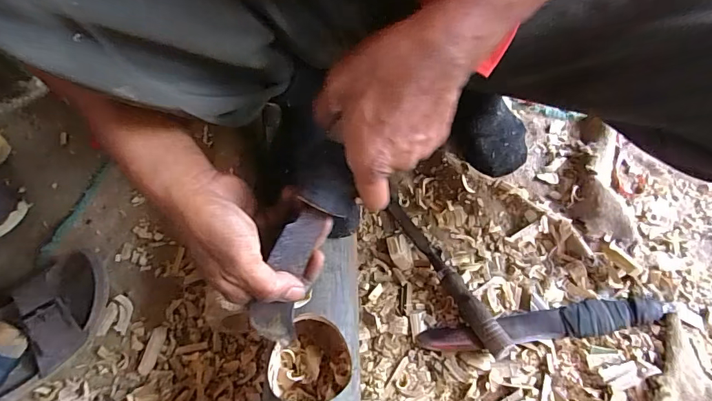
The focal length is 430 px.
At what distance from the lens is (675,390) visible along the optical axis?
414mm

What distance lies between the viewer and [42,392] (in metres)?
0.44

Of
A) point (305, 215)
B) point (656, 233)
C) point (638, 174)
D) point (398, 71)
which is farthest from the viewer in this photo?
point (638, 174)

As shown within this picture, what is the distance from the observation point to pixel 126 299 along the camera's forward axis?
49.1 cm

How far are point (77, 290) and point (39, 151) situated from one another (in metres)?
0.27

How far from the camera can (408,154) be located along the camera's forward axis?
306mm

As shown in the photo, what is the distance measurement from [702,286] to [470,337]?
0.905 feet

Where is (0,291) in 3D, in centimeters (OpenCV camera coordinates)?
(-41.1, 10.5, 49.2)

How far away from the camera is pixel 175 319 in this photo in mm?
484

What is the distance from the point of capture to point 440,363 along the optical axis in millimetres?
451

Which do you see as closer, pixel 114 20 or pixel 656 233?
pixel 114 20

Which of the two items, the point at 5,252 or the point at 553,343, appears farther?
the point at 5,252

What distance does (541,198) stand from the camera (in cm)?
56.0

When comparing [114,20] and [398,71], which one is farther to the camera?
[398,71]

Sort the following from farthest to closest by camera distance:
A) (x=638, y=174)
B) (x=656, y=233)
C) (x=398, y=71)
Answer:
(x=638, y=174) > (x=656, y=233) > (x=398, y=71)

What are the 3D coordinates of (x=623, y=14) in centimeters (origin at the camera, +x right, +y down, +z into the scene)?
(22.2, -15.5, 35.4)

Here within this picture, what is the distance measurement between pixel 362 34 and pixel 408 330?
12.14 inches

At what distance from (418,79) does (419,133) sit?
0.135ft

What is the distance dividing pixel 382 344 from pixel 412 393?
0.06 m

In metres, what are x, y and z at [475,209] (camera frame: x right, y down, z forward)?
(0.154, 0.011, 0.548)

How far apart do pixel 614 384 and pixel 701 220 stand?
26.0 centimetres

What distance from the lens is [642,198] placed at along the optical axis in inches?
21.65

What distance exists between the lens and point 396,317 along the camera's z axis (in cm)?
47.8
